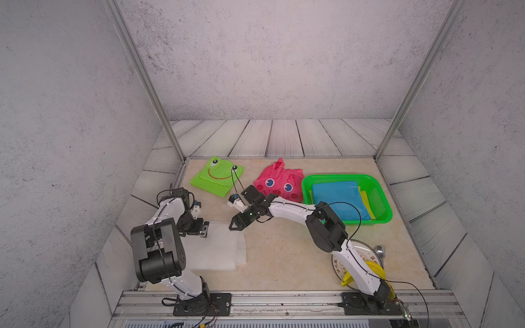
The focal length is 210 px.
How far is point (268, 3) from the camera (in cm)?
72.0
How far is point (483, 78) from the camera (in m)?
0.648
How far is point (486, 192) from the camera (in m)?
0.644
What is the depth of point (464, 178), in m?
0.719
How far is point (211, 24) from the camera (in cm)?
76.8
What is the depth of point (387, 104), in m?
1.009
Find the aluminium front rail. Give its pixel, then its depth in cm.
(250, 308), 73.9 cm
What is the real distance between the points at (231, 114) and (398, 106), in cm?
83.2
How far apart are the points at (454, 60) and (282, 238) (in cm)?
94.7
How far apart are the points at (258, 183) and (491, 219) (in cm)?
87.0
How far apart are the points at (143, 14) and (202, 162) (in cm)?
70.2
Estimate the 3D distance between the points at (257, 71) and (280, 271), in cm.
84.5
